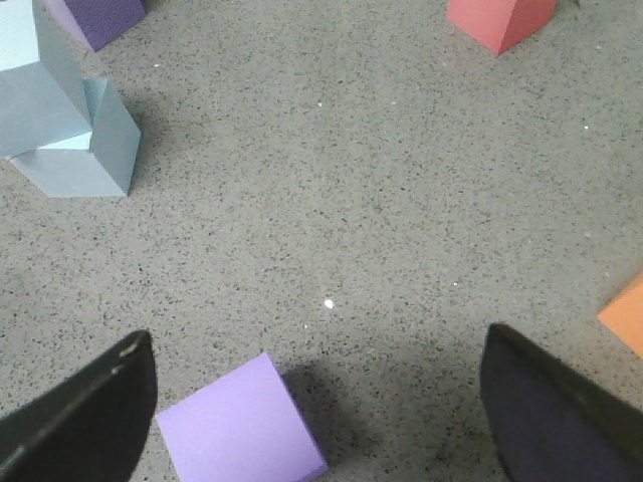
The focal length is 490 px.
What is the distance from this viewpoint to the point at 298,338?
12.34 inches

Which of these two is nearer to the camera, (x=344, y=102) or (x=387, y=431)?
(x=387, y=431)

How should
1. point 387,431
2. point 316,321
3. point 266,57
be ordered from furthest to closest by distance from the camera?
point 266,57
point 316,321
point 387,431

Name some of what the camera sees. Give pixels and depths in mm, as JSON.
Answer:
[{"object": "lilac cube", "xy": [239, 428], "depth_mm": 235}, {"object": "orange cube", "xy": [625, 313], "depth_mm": 284}]

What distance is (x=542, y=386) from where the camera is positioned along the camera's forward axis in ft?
0.294

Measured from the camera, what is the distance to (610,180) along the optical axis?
353mm

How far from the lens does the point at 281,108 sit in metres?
0.400

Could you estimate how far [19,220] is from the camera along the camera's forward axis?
1.204 ft

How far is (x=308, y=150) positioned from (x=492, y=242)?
0.150 m

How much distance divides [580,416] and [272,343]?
0.816 feet

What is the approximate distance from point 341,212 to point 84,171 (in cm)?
17.8

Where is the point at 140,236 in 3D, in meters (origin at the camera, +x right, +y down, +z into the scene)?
(-0.127, 0.005, 0.355)

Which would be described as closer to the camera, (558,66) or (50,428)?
(50,428)

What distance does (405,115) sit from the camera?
390 mm

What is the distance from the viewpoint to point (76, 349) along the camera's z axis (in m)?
0.319

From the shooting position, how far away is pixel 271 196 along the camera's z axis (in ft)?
1.191

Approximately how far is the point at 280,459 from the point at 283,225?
0.164m

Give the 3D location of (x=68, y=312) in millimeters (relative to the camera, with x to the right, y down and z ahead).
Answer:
(-166, 55, 331)
